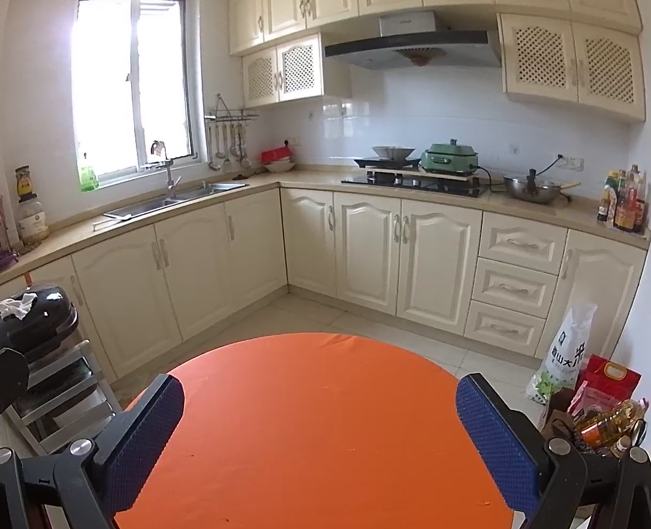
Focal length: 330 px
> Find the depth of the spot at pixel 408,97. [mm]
about 1944 mm
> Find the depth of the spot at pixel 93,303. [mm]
about 1238 mm
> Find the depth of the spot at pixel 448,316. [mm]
about 1666 mm
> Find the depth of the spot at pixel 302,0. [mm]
about 1647 mm
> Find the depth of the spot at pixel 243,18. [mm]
about 1948 mm
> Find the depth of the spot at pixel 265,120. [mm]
about 2554 mm
